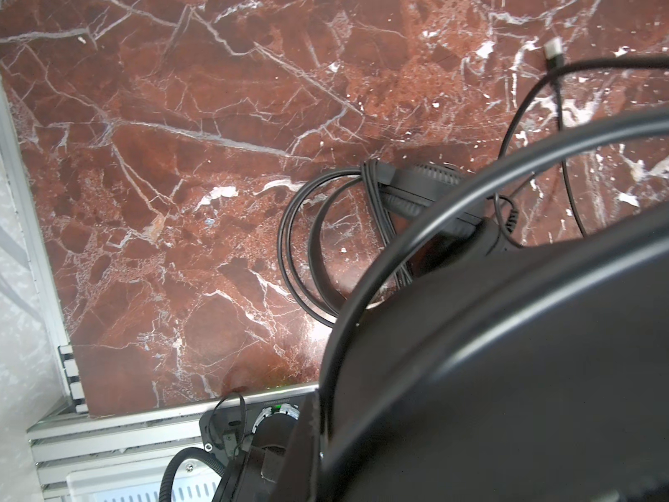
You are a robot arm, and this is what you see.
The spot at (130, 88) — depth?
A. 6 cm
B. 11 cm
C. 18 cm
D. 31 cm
D

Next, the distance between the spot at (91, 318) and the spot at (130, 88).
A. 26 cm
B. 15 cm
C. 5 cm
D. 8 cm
A

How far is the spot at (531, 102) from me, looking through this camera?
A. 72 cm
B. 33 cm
B

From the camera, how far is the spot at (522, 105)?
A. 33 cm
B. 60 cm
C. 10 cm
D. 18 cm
A

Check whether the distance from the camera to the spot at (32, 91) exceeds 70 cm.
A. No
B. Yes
A

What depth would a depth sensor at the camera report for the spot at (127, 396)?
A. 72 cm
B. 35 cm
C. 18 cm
B

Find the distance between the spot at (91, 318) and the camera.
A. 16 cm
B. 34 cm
B

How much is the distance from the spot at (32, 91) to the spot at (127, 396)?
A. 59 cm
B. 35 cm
B

